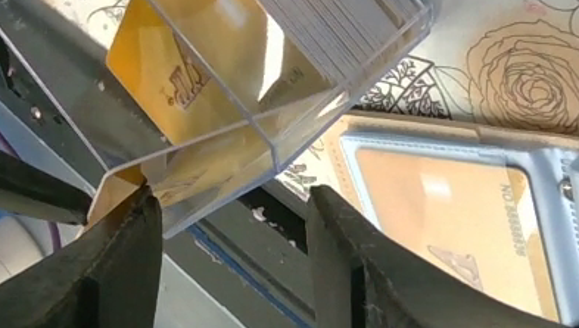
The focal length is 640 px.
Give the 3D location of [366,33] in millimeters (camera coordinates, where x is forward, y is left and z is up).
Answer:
(152, -18, 31)

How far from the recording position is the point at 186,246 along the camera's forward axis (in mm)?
375

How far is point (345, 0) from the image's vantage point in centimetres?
15.2

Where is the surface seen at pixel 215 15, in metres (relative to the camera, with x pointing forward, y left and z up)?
(0.154, 0.018, 0.037)

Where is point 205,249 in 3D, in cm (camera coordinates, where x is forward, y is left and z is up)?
(35.4, 4.7, -4.7)

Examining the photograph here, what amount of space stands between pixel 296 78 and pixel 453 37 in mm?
44

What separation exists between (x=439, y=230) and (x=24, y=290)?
0.140 meters

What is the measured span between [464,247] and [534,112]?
0.173 feet

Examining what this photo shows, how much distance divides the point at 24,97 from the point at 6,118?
8.0 cm

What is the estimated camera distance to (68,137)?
1.343ft

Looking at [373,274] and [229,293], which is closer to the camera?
[373,274]

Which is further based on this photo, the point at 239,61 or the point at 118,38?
the point at 118,38

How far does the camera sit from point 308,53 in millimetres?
144

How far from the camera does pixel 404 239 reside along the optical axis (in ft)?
0.696

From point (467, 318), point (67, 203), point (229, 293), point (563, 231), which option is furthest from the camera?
point (229, 293)

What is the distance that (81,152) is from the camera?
410 mm

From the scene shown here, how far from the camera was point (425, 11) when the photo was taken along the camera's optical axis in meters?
0.161

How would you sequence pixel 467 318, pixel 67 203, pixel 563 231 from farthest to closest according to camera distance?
pixel 563 231 > pixel 67 203 > pixel 467 318

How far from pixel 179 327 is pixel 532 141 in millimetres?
393

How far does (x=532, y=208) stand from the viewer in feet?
0.561

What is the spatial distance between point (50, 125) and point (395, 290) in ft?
1.249

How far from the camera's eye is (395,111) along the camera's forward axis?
194 mm

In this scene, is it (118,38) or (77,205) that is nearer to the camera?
(77,205)
